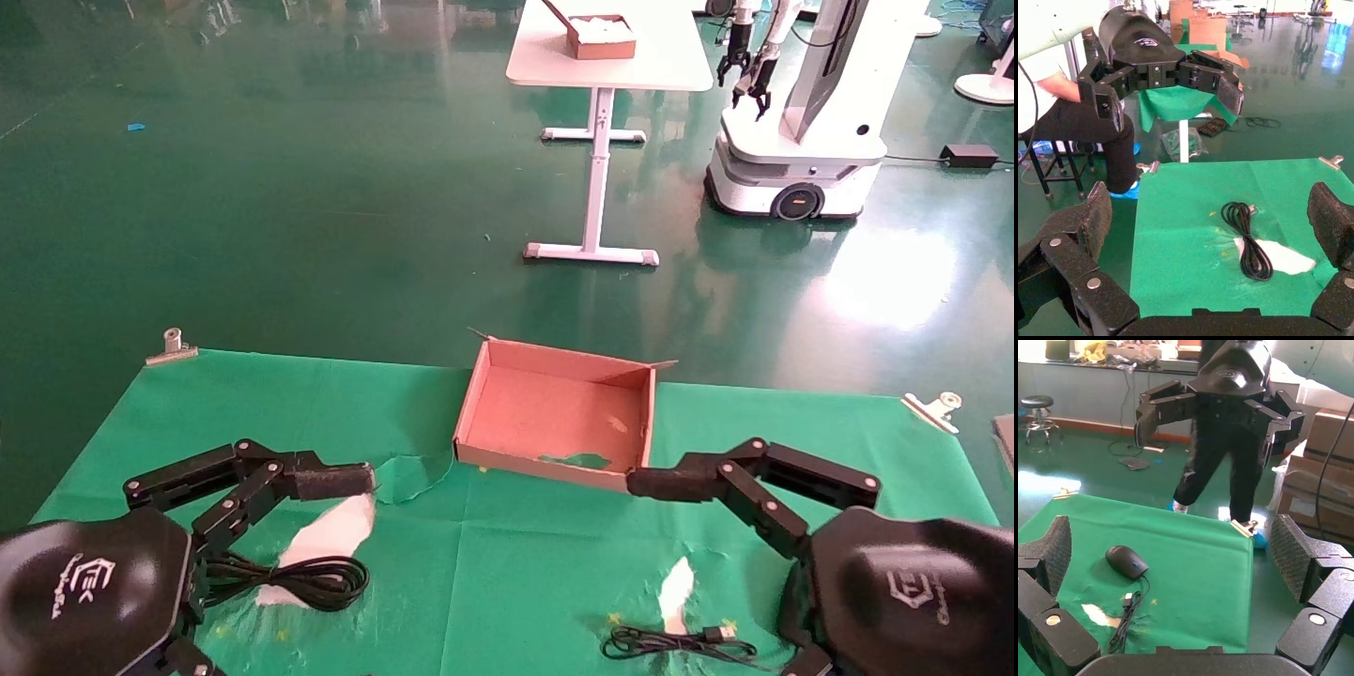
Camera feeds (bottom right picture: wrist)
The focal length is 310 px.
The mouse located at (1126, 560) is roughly 6 cm across.
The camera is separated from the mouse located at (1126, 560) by 71 cm.
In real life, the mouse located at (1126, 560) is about 10 cm long.
